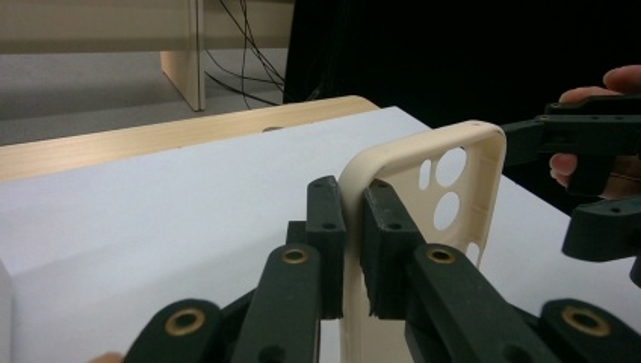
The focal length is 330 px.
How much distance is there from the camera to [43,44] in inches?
49.16

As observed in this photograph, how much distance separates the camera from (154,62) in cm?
214.1

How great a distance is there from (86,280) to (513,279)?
0.389 meters

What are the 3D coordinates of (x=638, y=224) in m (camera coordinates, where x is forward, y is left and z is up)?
(0.119, -0.116, -0.015)

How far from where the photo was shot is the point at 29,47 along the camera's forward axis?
1234 millimetres

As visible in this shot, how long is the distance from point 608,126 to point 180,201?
13.24 inches

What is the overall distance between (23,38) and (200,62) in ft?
2.138

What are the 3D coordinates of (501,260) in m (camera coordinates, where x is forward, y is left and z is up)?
(0.354, -0.196, -0.085)

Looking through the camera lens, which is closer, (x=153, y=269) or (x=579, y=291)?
(x=153, y=269)

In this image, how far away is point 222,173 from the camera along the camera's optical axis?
1.236 feet

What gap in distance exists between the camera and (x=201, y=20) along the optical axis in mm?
1487

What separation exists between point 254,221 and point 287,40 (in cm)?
168.2

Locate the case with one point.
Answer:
[422,174]

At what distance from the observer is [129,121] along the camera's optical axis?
1.580m

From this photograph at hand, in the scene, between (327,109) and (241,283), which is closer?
(241,283)

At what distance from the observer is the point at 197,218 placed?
317 mm

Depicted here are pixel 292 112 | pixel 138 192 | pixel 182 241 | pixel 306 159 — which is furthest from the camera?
pixel 292 112

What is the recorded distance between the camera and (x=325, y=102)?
2.059 ft
